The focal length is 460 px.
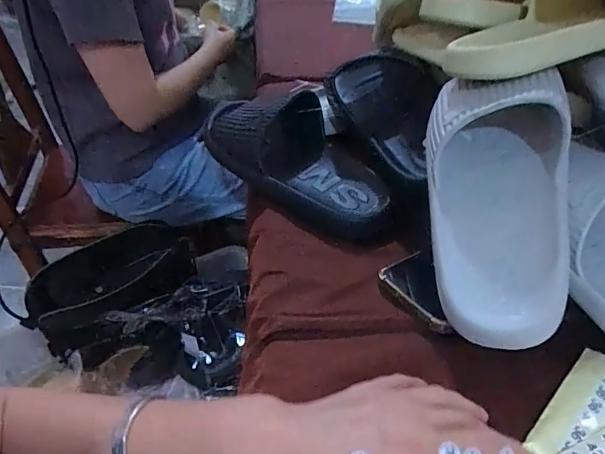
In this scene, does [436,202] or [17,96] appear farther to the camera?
[17,96]

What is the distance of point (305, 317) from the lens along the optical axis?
35.6cm

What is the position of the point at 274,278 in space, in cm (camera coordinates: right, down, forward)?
(-2.3, 4.4, 38.6)

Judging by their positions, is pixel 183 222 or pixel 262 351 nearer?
pixel 262 351

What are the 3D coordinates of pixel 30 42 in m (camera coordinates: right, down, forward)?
(-0.384, -0.261, 0.650)

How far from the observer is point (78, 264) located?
78.5cm

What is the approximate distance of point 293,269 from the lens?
397 mm

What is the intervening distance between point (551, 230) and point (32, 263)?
3.304ft

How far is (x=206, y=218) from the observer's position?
3.086 feet

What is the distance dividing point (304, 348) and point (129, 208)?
675mm

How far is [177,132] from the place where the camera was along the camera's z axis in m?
0.91

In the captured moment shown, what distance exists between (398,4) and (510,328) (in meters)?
0.42

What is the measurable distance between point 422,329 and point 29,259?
0.92m

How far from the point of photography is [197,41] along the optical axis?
3.405 ft

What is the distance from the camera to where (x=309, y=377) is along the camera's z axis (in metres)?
0.33

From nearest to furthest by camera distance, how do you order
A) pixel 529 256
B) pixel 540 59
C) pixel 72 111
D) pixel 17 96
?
pixel 529 256 < pixel 540 59 < pixel 72 111 < pixel 17 96

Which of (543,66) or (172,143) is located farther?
(172,143)

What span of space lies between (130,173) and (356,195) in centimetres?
57.6

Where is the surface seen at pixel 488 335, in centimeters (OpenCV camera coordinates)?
(12.5, 7.3, 31.0)

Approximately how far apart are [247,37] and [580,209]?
1.06 meters

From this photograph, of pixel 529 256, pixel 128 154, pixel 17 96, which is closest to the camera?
pixel 529 256

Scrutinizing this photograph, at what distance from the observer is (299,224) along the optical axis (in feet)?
1.45

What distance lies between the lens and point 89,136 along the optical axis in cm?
83.8
